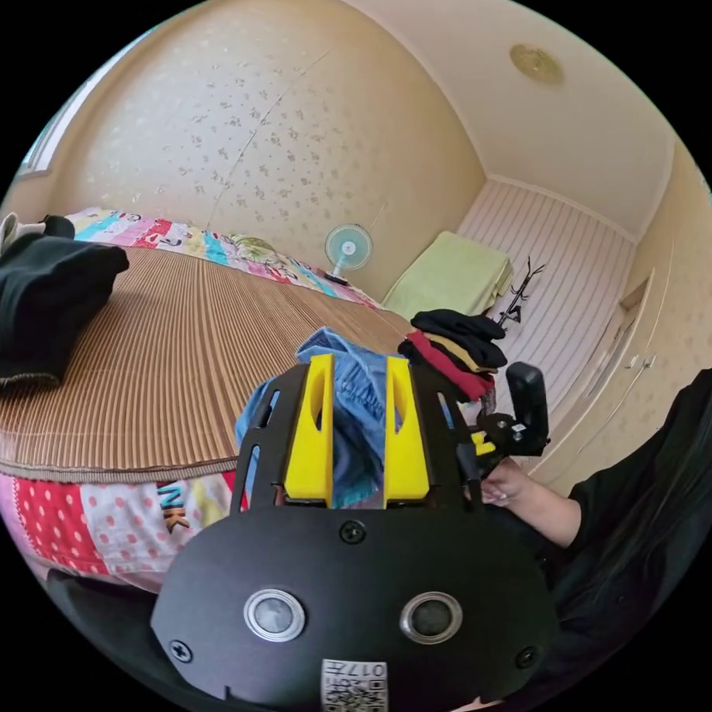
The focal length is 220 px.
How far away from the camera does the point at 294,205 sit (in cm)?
136.8

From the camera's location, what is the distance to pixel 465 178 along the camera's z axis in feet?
6.49

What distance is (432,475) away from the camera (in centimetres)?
6.4

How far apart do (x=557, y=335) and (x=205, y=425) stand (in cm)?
275.6

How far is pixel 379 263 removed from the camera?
2151 millimetres

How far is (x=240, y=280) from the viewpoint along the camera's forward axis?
0.71 metres

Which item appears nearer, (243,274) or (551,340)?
(243,274)

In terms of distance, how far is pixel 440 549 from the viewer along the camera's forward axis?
0.129 ft

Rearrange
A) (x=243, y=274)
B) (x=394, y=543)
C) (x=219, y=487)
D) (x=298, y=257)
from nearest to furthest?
(x=394, y=543), (x=219, y=487), (x=243, y=274), (x=298, y=257)

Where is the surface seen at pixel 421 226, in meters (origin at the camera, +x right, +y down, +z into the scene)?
(0.718, -1.439, 2.134)

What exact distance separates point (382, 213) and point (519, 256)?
163.4 cm

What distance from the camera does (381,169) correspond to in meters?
1.50

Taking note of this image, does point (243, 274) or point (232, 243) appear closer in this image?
point (243, 274)

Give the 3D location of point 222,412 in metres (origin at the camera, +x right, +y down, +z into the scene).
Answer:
(-0.168, 0.069, 0.241)

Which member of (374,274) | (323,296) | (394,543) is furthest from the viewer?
(374,274)

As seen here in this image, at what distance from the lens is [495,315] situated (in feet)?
6.88

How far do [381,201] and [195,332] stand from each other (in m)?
2.01

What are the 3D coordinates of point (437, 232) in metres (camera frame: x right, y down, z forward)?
(0.981, -1.507, 2.310)

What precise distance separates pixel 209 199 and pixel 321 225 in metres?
0.88

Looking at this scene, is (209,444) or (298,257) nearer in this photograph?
(209,444)

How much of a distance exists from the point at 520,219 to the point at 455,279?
1287 mm

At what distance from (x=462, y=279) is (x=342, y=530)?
2.43m

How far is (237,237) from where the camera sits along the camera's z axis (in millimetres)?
1184
